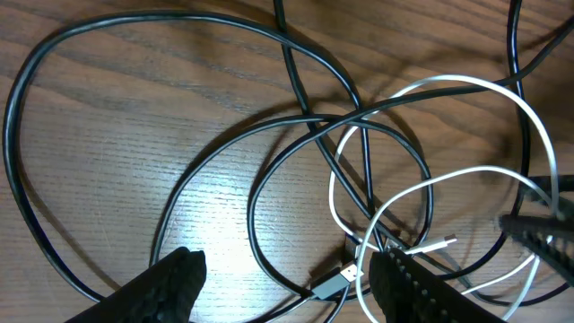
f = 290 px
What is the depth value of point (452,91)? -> approx. 0.18 m
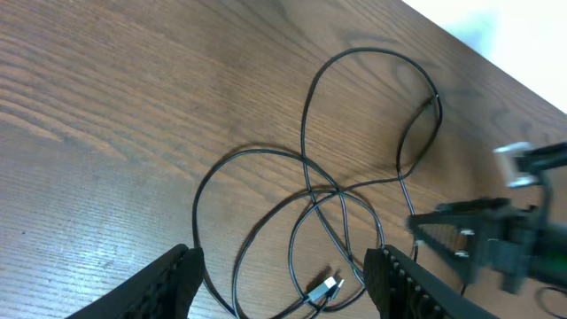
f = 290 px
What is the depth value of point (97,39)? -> approx. 0.30 m
